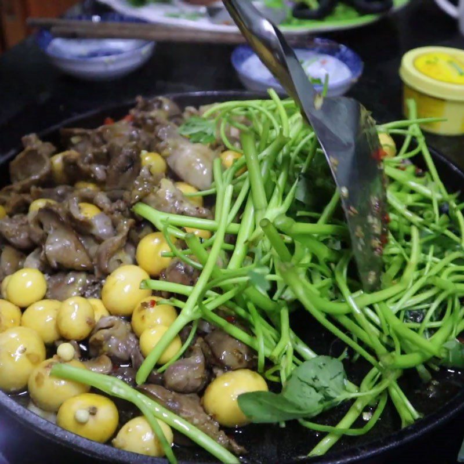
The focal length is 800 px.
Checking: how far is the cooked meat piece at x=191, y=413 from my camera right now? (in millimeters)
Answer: About 366 millimeters.
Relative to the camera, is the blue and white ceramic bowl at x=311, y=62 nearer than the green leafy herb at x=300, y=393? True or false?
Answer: False.
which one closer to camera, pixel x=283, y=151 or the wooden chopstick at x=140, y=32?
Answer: Pixel x=283, y=151.
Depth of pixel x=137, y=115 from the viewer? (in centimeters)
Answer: About 49 centimeters.
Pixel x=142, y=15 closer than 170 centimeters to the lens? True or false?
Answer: True.
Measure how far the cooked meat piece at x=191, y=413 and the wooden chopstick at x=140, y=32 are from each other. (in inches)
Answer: About 13 inches.
